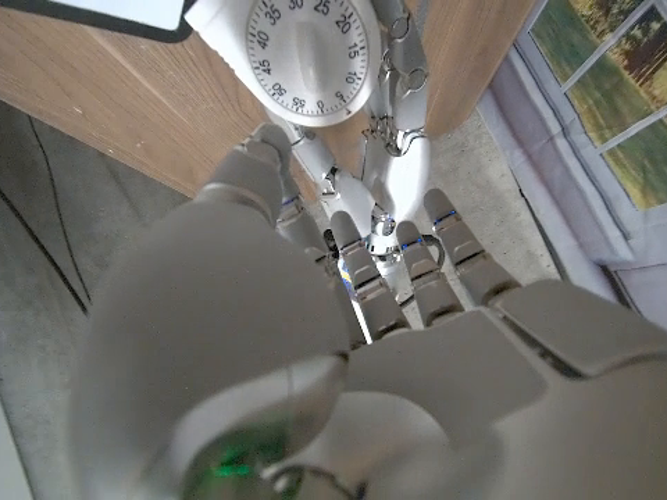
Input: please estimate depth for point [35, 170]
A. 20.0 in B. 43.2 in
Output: B
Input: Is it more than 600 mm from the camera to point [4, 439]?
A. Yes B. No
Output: A
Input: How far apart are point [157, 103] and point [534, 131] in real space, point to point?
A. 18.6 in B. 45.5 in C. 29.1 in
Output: C
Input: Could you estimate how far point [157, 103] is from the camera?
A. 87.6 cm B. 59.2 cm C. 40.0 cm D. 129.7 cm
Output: C
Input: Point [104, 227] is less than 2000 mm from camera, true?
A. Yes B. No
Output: A
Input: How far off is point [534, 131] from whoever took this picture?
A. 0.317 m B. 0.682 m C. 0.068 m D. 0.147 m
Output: B
